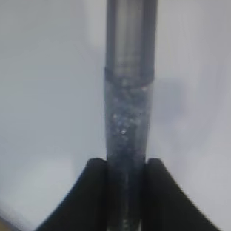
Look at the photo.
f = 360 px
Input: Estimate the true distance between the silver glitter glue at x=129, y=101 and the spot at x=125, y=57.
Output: The distance is about 1.2 cm.
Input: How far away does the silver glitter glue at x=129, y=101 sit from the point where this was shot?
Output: That's 9.6 cm.
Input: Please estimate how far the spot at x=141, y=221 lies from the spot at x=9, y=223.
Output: Looks like 12.9 cm.
